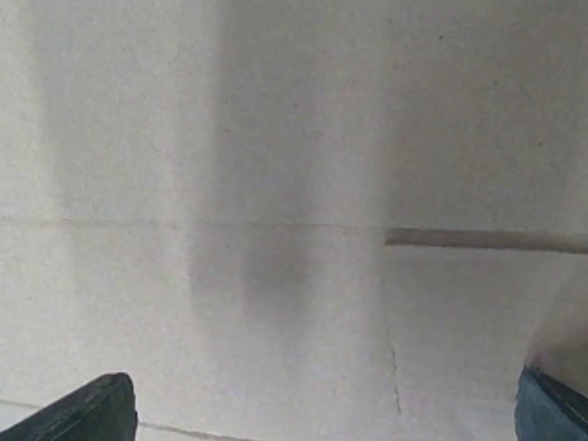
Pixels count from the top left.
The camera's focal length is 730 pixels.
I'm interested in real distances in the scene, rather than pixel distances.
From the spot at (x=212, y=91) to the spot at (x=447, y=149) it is 4.8 centimetres.
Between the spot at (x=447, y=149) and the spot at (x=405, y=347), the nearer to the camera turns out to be the spot at (x=447, y=149).
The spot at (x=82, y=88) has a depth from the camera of 16.2 centimetres.
